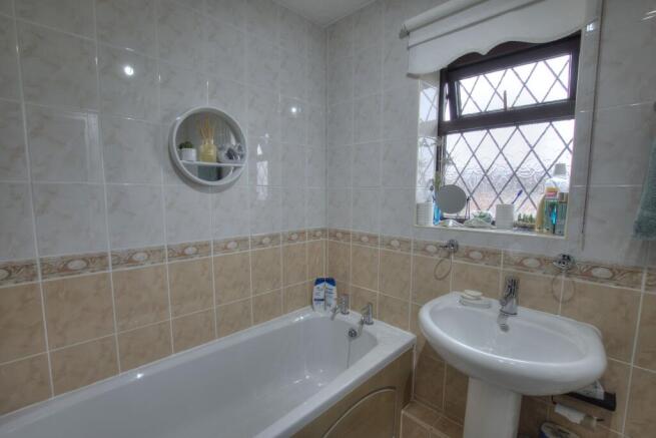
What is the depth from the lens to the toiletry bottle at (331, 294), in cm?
177.4
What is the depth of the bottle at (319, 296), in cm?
177.3
